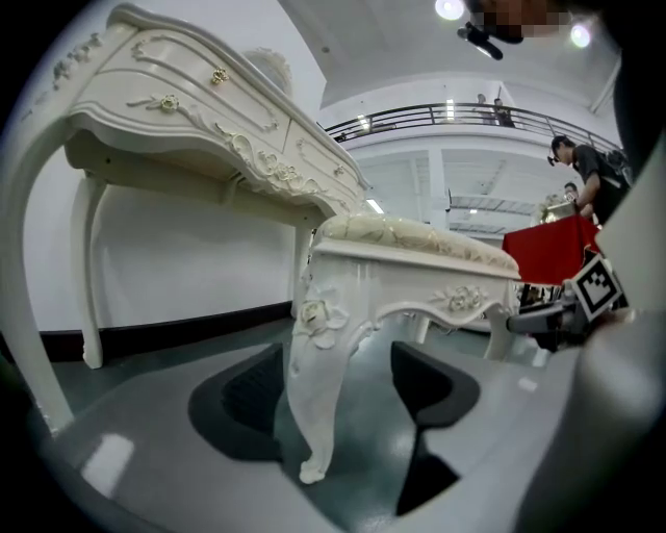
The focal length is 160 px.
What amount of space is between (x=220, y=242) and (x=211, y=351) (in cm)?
41.7

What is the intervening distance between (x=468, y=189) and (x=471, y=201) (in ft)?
5.658

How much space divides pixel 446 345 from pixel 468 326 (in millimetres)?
274

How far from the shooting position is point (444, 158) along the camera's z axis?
208.8 centimetres

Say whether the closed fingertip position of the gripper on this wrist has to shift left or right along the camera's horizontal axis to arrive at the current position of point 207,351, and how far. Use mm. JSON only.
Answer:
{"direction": "left", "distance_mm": 476}

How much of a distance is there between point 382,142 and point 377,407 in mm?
3375

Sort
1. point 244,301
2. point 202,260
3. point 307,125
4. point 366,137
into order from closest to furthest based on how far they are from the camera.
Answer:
point 307,125
point 202,260
point 244,301
point 366,137

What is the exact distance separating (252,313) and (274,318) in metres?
0.144

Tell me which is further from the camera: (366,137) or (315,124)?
(366,137)

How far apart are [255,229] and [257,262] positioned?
0.158m

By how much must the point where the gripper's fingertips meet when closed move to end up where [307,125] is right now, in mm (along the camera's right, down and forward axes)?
(-85, -429, 220)

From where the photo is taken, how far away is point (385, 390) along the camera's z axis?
382mm

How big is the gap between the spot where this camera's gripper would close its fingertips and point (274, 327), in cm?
74.6

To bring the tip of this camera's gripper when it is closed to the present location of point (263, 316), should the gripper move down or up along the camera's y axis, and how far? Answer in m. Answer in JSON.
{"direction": "down", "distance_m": 0.211}

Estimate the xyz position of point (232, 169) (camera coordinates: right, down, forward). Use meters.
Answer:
(-0.303, -0.284, 0.363)

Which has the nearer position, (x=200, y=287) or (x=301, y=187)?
(x=301, y=187)

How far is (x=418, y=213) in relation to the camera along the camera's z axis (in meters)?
4.698

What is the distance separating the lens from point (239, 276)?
2.074 ft

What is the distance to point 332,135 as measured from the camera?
10.276ft

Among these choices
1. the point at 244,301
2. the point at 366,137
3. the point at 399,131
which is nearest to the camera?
the point at 244,301

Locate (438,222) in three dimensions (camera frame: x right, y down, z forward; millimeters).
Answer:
(1480, -640, 1993)

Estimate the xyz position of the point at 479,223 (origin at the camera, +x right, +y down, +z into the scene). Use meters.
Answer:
(4.267, -1.289, 3.633)

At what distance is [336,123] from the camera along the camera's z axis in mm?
3113

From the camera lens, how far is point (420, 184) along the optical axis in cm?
323.4

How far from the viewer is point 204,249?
1.592ft

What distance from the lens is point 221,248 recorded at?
0.541 metres

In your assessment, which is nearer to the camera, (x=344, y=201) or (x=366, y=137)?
(x=344, y=201)
